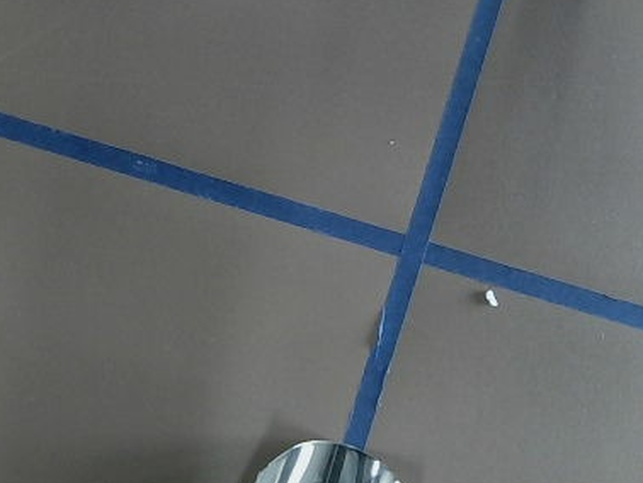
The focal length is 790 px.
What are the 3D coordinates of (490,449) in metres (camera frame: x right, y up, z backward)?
(0.073, -0.090, -0.338)

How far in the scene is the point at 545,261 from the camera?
339 mm

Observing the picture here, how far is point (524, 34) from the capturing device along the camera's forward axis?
33.9 cm

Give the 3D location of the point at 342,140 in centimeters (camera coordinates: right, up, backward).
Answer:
(0.9, 4.3, -33.7)

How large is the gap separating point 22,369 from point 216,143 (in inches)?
4.96

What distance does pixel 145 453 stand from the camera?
335mm

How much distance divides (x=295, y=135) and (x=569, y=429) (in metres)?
0.17

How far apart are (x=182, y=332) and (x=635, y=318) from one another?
19.5 centimetres

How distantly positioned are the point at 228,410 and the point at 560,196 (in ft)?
0.56

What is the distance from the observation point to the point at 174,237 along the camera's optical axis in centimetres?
33.6

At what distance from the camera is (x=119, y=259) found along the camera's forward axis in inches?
13.20

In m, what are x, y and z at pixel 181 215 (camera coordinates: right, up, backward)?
(-0.060, 0.011, -0.336)

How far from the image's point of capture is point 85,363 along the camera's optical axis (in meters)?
0.34

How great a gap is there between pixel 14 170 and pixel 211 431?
5.44 inches

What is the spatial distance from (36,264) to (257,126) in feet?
0.36

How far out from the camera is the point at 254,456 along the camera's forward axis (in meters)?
0.34

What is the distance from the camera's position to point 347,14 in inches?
13.28

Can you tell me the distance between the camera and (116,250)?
0.34 metres
